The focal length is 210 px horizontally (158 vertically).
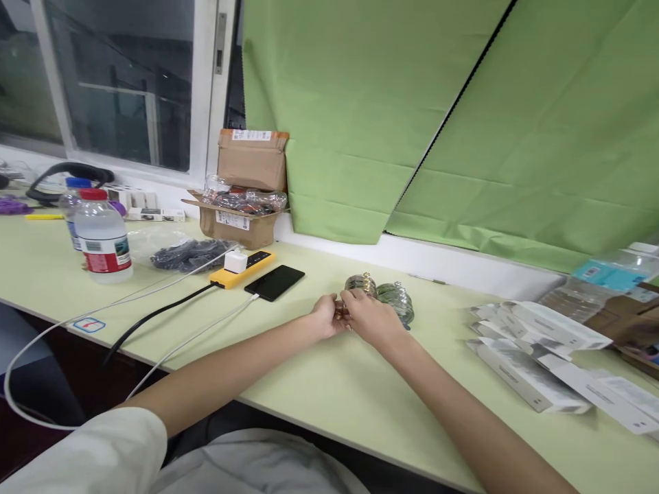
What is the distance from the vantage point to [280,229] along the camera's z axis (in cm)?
74.4

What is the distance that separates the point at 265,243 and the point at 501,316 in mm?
667

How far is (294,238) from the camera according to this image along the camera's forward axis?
0.744 metres

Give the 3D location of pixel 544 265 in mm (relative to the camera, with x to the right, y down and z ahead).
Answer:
(694, 77, 816)

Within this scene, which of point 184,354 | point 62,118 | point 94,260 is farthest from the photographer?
point 62,118

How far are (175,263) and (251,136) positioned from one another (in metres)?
0.516

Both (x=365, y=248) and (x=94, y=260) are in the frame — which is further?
(x=365, y=248)

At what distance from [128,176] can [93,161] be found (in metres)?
0.232

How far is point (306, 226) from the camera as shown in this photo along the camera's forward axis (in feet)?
2.332

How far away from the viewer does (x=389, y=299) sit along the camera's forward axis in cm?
49.7

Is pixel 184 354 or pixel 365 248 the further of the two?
pixel 365 248

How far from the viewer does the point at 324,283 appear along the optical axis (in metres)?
0.550

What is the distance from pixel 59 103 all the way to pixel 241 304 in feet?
4.162

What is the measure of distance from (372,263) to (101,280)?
0.703 meters

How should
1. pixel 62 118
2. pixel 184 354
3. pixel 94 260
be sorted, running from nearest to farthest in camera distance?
1. pixel 184 354
2. pixel 94 260
3. pixel 62 118

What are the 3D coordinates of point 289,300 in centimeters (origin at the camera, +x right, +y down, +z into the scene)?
(-8.7, 15.0, 45.3)

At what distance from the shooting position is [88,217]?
290 millimetres

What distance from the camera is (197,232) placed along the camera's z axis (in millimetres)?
646

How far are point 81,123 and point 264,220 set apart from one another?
3.444 feet

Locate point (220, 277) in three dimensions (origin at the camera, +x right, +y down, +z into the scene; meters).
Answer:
(-0.237, 0.088, 0.438)

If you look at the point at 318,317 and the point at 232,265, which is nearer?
the point at 318,317

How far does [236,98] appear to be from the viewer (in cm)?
79.5

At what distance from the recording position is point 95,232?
0.301 m
